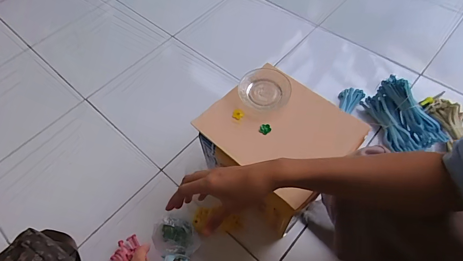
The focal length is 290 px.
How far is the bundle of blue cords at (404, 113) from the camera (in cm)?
80.5
